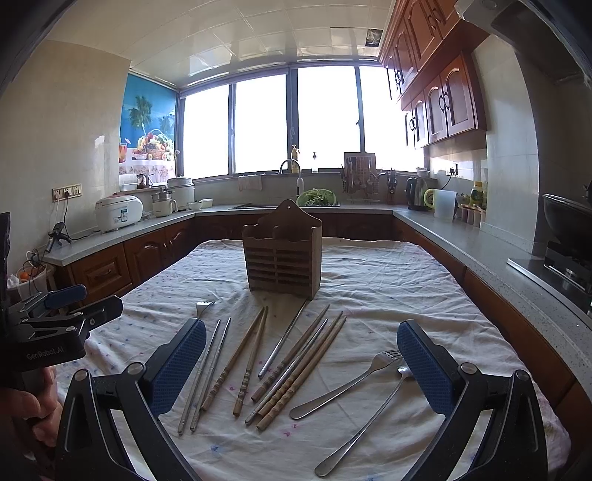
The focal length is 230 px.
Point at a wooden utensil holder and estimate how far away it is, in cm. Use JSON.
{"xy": [282, 246], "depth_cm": 42.5}
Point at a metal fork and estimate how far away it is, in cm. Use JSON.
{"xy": [385, 358], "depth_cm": 25.0}
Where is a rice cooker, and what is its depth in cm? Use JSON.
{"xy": [114, 211], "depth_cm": 103.6}
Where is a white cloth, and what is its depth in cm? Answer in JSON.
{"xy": [247, 182], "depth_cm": 201.8}
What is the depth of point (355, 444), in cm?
15.2
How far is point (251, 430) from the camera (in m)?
0.172
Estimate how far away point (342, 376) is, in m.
0.245
